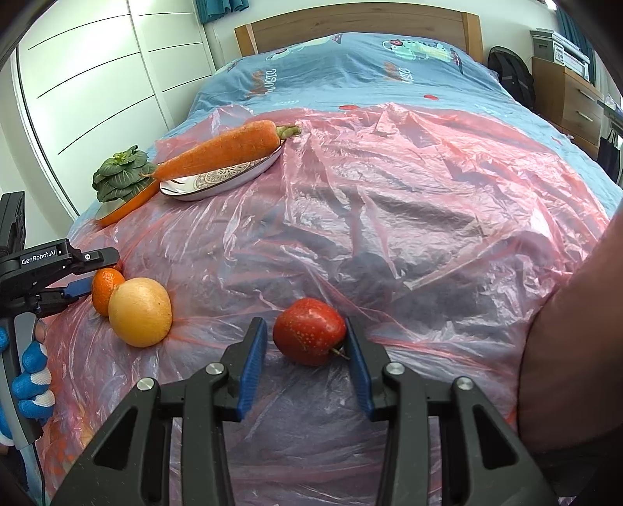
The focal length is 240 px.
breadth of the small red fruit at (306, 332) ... 1.1 in
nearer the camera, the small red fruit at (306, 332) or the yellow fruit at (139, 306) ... the small red fruit
